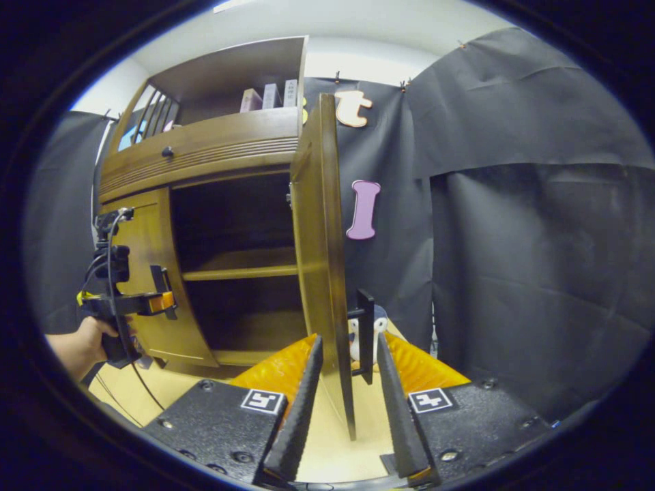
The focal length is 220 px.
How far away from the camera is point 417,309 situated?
59.7 cm

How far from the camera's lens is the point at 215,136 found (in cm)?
19.4

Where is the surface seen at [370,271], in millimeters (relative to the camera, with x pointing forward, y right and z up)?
(638, 127, -89)

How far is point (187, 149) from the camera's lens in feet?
0.622

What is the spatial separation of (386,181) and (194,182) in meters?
0.594

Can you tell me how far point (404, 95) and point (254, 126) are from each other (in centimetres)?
92.7

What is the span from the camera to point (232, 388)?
6.2 cm

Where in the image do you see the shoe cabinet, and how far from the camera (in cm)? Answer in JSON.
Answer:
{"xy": [202, 146], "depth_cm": 19.2}

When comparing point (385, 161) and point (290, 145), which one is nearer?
point (290, 145)

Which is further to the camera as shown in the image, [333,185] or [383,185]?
[383,185]

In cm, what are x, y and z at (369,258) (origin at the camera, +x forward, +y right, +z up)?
(63.8, 12.5, -4.5)

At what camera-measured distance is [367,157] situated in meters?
0.664

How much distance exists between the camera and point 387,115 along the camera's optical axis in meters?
0.697

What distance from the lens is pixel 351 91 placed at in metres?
0.732

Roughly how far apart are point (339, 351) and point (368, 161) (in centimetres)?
68.3

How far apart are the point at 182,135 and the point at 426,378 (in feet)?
1.087

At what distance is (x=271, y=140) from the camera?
206mm

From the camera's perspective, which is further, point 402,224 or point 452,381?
point 402,224
